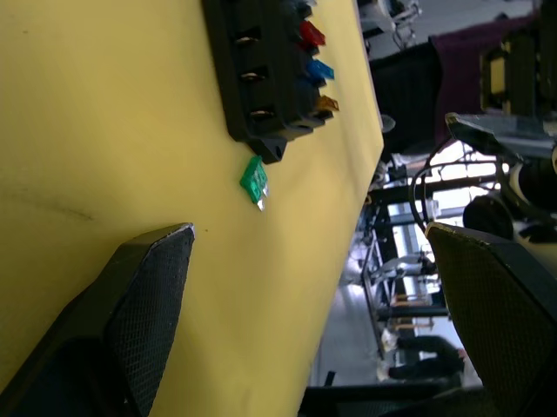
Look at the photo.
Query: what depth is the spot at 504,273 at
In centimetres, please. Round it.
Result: ~7 centimetres
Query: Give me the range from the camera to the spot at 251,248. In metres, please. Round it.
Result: ~0.13 metres
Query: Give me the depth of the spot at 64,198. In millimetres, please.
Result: ~68 millimetres
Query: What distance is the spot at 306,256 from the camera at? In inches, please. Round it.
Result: ~7 inches
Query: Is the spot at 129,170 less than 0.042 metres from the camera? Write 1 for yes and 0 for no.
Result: 0
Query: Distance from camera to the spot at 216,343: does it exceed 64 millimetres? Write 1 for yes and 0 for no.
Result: 1
